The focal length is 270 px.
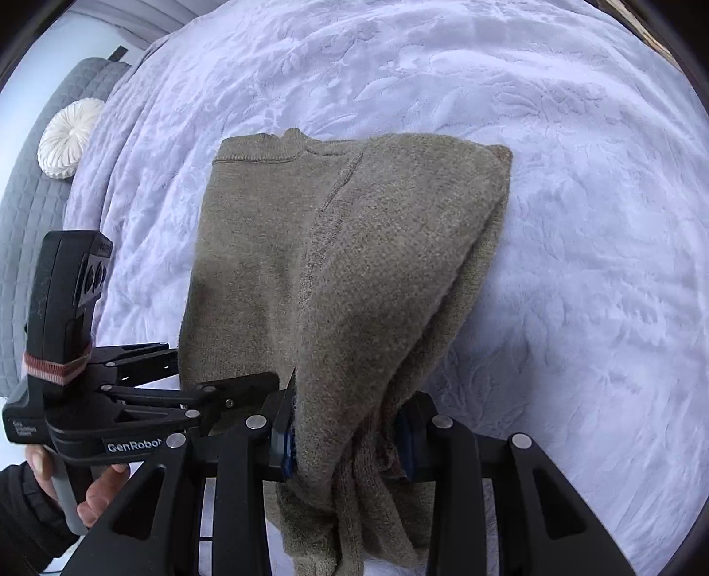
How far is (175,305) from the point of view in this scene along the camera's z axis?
24.2cm

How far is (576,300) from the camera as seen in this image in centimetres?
10.8

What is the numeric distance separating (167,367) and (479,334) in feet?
0.665

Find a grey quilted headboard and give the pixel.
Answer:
[31, 213]

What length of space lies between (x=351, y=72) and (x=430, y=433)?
0.258 meters

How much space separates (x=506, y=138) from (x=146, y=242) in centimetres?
41.4

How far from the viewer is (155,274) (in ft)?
0.880

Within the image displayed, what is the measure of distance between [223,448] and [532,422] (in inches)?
5.68

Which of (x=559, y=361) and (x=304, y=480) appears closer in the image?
(x=304, y=480)

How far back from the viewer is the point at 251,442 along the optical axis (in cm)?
6.8

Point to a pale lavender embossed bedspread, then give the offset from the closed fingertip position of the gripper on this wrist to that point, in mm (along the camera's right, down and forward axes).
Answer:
(554, 186), offset (118, -103, -16)

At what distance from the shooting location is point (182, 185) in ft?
0.859

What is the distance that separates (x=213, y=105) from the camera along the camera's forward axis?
256mm

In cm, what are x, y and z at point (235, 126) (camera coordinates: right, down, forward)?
(-11.7, -18.1, 22.2)

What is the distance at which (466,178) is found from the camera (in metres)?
0.074

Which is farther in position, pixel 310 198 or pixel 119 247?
pixel 119 247

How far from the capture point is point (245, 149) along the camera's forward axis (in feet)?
0.617

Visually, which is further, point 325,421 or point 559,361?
point 559,361

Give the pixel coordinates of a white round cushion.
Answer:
(69,138)

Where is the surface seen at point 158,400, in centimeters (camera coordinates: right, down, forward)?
(-9.7, 5.0, 10.8)
